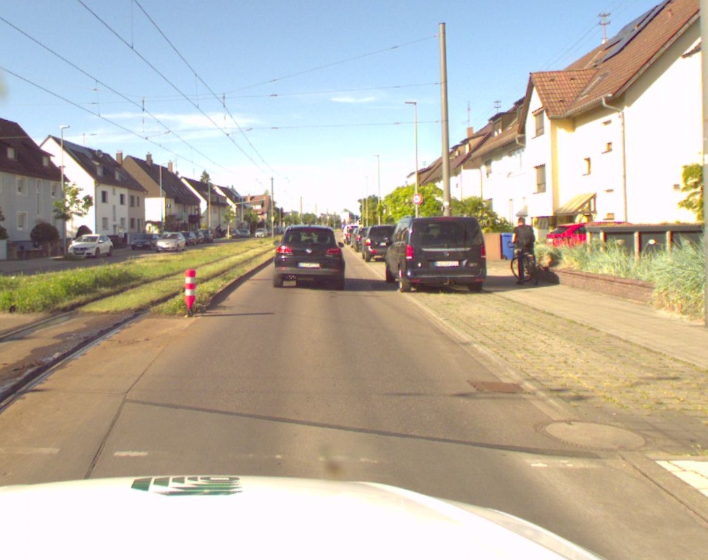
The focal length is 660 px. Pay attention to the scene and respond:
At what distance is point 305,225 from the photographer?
17509 mm

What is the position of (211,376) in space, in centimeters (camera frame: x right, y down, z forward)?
(-152, 100, 686)

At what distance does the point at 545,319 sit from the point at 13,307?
9328 mm

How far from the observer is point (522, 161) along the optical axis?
42199 millimetres

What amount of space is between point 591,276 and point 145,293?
32.2 ft

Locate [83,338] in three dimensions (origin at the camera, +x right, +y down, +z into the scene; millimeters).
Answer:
(-3719, 828, 8571)

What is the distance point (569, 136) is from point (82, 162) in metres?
49.9

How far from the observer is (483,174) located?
5168cm

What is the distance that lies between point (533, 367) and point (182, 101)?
22938 mm

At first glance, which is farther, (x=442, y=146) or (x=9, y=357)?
(x=442, y=146)

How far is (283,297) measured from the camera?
15.0 m

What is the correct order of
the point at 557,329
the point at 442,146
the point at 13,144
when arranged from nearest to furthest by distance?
1. the point at 557,329
2. the point at 442,146
3. the point at 13,144

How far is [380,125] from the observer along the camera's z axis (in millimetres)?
29113

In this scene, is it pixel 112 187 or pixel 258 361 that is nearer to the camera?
pixel 258 361

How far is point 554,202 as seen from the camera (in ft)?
111

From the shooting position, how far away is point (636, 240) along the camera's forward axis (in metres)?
19.6

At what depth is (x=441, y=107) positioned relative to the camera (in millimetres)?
29429

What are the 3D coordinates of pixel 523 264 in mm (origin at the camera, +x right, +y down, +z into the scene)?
(4022, -448, 18802)

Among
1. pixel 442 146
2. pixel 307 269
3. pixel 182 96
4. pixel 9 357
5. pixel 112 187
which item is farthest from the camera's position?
pixel 112 187

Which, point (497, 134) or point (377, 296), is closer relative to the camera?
point (377, 296)

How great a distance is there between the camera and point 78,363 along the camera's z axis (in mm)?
7101

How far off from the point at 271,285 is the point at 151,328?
7.53m

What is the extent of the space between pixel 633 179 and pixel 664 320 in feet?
61.0
